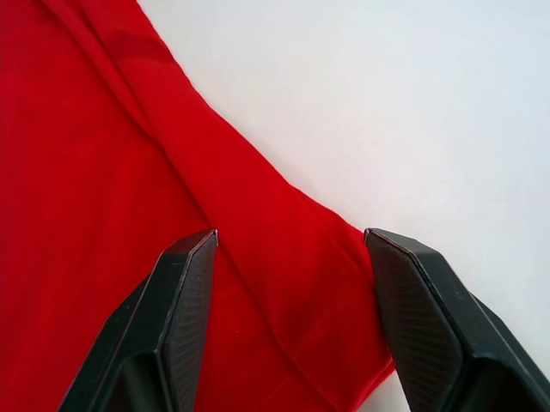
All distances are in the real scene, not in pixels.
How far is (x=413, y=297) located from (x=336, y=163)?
0.272 ft

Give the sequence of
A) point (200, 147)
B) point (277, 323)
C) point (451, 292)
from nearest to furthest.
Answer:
point (451, 292), point (277, 323), point (200, 147)

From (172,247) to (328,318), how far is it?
4.4 centimetres

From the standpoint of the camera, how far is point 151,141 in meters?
0.147

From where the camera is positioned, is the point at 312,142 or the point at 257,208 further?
the point at 312,142

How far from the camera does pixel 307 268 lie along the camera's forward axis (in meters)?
0.097

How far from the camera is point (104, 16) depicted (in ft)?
0.602

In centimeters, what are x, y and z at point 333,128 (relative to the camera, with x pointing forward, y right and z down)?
(15.5, 2.7, -3.5)

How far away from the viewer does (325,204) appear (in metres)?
0.132

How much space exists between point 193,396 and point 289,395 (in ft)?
0.090

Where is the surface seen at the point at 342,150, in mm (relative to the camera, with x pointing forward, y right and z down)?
(147, 30, -23)

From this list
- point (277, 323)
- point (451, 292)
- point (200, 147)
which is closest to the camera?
point (451, 292)

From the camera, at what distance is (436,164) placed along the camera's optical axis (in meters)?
0.138

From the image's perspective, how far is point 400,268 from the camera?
0.075 metres

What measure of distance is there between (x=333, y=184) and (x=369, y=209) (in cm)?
1.7

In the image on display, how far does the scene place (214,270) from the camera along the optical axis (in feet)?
0.340

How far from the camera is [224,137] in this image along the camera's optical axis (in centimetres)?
13.1

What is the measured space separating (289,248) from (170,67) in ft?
0.390

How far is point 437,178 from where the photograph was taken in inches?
5.26

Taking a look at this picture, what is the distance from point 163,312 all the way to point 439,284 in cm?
5.3

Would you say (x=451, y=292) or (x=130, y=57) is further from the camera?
(x=130, y=57)

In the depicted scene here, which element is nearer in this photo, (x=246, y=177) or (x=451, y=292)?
(x=451, y=292)

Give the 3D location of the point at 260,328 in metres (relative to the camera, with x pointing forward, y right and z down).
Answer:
(0.098, -0.004, 0.037)
